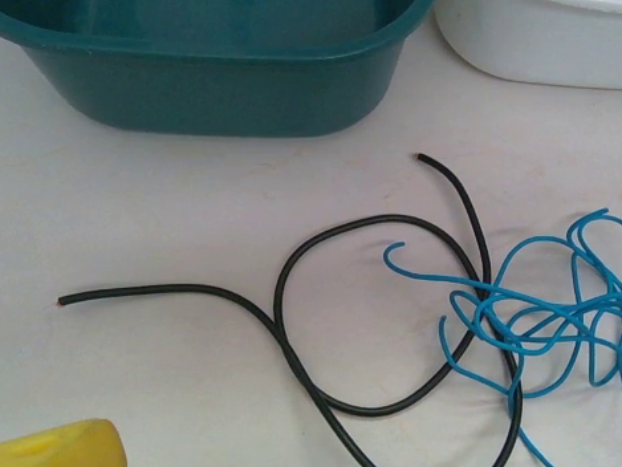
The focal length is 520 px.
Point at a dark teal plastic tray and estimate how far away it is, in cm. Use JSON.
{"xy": [204, 33], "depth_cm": 23.8}
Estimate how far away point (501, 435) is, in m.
0.188
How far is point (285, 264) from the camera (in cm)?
20.1
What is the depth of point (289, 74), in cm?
17.2
